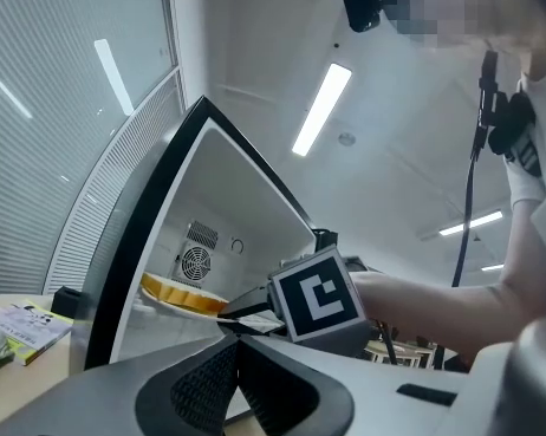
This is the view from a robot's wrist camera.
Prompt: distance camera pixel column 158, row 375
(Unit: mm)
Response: around 44 mm

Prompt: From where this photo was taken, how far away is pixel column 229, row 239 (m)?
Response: around 0.485 m

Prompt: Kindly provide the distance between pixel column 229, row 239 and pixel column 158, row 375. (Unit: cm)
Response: around 44.7 cm

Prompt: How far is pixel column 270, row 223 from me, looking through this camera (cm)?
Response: around 42.9 cm

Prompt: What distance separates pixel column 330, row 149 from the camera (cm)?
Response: around 300.4 cm

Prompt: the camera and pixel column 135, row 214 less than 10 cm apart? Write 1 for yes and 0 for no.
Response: 0

